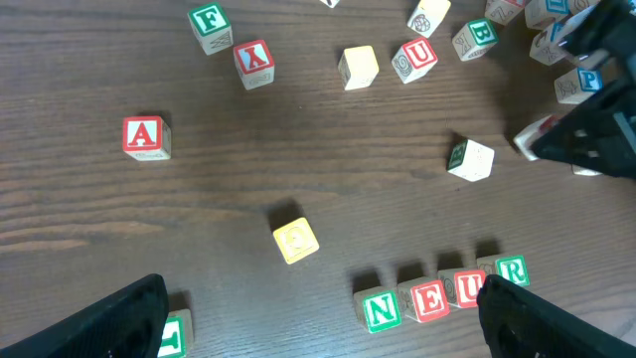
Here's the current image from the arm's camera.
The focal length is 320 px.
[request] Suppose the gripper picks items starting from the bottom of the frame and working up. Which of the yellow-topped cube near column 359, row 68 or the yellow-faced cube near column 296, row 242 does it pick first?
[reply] the yellow-faced cube
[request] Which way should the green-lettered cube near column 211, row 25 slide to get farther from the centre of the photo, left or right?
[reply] left
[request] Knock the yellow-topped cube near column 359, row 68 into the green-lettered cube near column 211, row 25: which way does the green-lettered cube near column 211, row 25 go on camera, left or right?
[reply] left
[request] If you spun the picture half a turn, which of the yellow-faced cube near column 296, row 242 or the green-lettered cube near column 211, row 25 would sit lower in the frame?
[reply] the green-lettered cube
